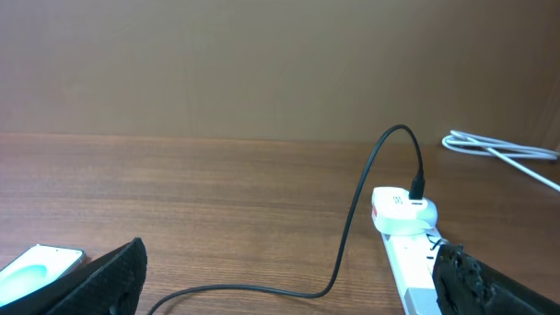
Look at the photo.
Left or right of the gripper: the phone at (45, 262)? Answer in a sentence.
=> Horizontally, the phone at (45, 262) is offset from the gripper to the left.
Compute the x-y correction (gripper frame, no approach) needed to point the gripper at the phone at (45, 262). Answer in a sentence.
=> In the gripper's frame, pointing the fingers straight at the phone at (45, 262) calls for a shift of 26.3 cm to the left and 17.2 cm down.
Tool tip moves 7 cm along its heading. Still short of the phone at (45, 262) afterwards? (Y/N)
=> Y
